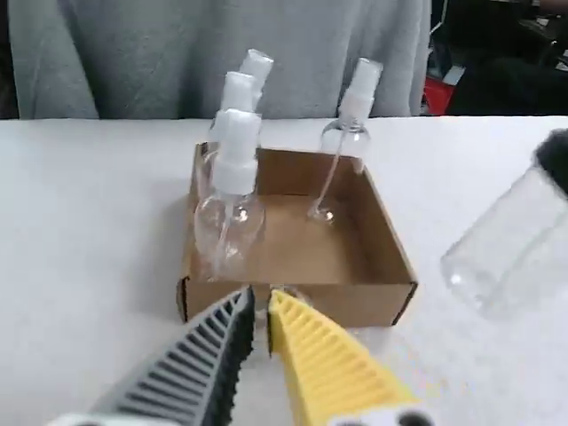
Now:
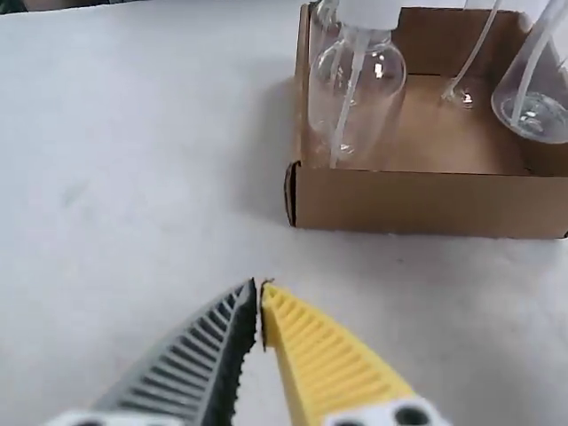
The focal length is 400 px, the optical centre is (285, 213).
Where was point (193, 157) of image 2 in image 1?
[93, 269]
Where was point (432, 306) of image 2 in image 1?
hidden
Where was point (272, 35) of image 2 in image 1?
[171, 157]
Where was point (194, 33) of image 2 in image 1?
[99, 151]
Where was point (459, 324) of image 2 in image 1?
hidden
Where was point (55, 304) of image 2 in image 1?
out of view
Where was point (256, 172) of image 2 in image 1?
[153, 282]
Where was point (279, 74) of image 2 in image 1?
[175, 191]
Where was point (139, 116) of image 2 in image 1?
[41, 230]
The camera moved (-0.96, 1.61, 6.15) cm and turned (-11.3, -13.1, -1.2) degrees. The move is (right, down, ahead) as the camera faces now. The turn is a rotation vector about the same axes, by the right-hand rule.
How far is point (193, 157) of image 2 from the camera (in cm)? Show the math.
Match in image 1: (93, 269)
Lens distortion: small
Without the rotation = (93, 269) rotated by (11.3, 13.1, 1.2) degrees = (197, 185)
Shift in y = 185 − 157 = 28 px
Pixels from centre = 185 − 213 = -28 px
Depth = (focal length × move down − pixels from centre × move ahead) ÷ shift = (400 × 1.61 − (-28) × 6.15) ÷ 28 = (644 − (-172.2)) ÷ 28 = 816.2 ÷ 28 = 29.2 cm
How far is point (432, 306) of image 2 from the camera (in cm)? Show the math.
Match in image 1: hidden, so can't triangulate
Estimated depth ≈ 21.0 cm
